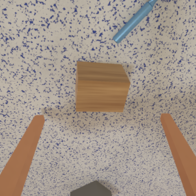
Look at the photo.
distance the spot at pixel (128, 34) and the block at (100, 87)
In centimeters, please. 5.0 centimeters
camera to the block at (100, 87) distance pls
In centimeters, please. 13.5 centimeters
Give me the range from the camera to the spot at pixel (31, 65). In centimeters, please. 15.2 centimeters
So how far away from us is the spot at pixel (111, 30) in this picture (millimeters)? 142 millimeters
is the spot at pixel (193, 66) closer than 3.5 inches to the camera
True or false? False
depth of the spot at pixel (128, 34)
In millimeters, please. 145 millimeters
